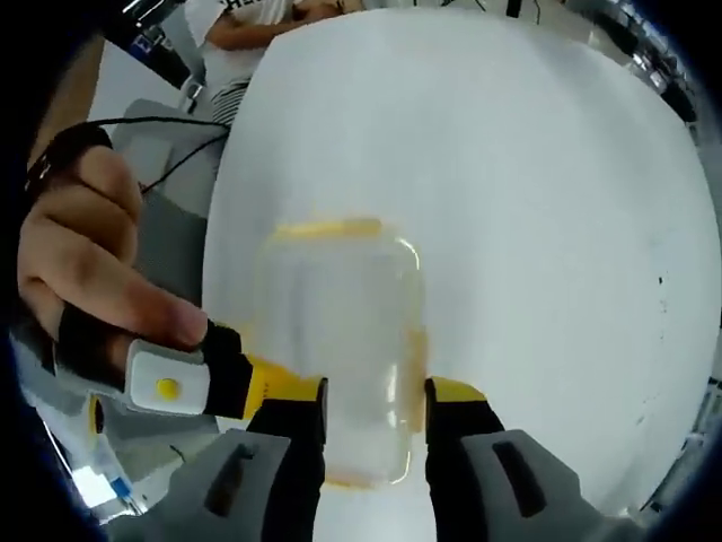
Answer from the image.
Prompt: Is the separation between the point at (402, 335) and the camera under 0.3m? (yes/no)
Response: yes

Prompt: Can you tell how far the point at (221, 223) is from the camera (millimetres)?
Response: It's 238mm away.

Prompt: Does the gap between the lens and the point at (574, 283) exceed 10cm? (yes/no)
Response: yes

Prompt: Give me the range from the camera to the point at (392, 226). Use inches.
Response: That's 7.8in.

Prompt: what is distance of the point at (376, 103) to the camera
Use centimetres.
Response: 21.0cm from the camera.

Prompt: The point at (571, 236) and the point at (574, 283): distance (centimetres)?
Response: Around 4.5cm.

